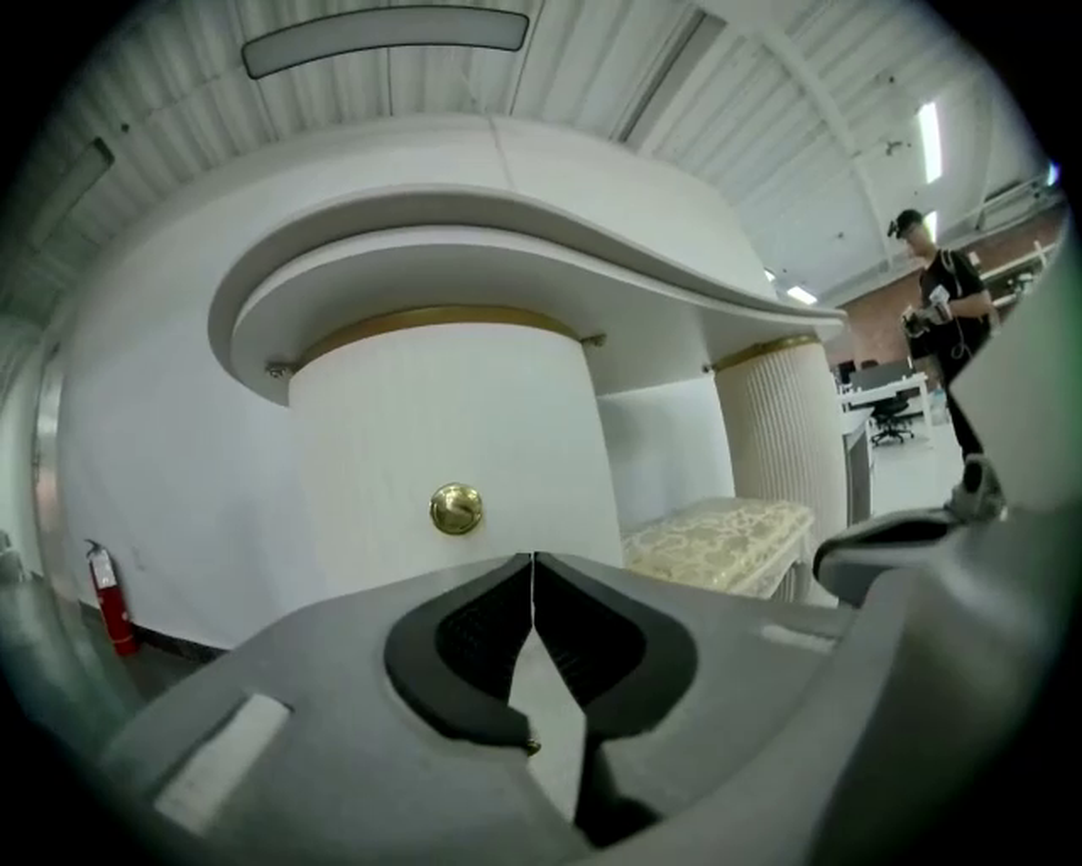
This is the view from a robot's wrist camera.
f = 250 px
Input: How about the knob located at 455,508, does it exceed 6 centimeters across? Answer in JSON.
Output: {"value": false}
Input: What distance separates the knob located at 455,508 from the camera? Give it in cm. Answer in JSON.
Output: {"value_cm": 13.1}
